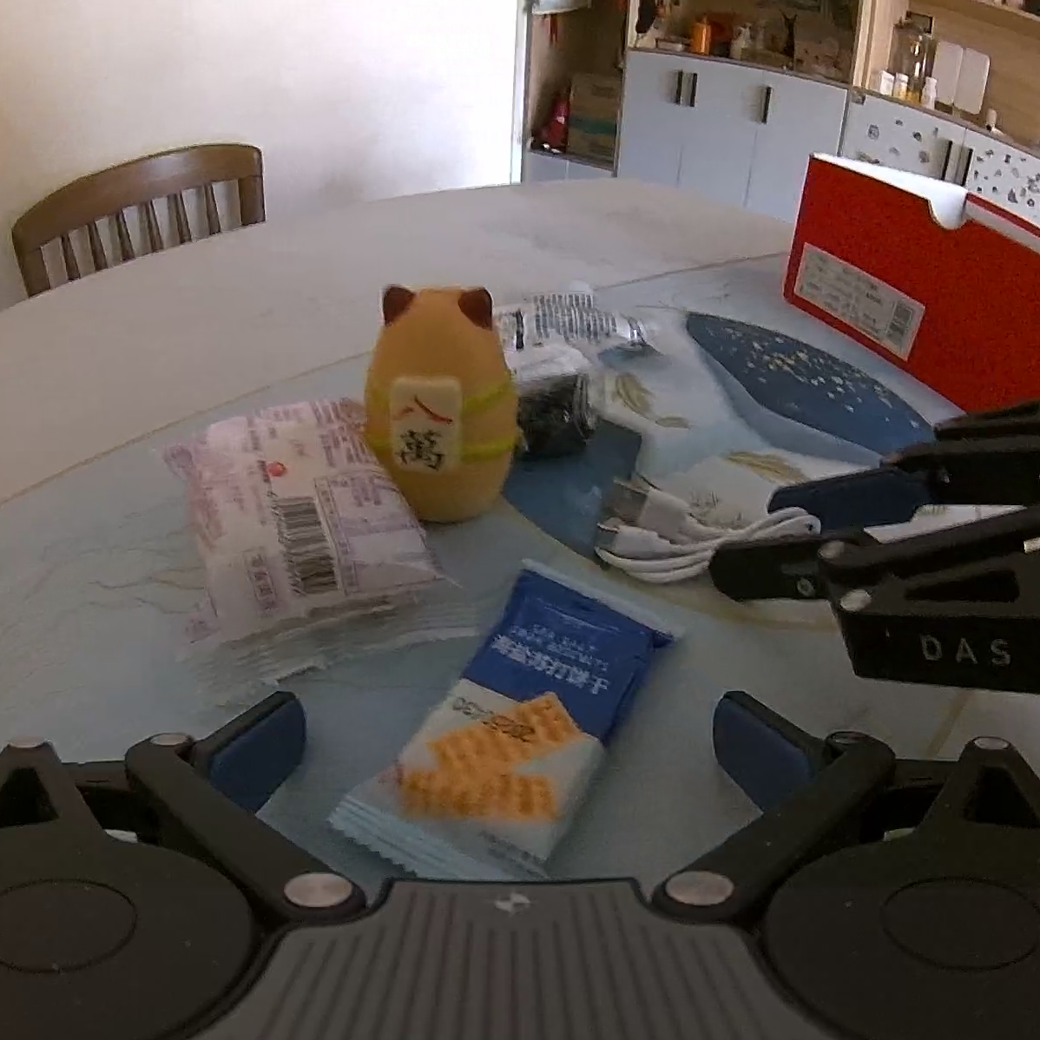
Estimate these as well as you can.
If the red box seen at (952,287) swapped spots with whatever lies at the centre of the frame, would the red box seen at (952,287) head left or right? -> left
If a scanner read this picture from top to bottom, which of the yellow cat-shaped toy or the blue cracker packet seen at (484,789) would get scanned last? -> the blue cracker packet
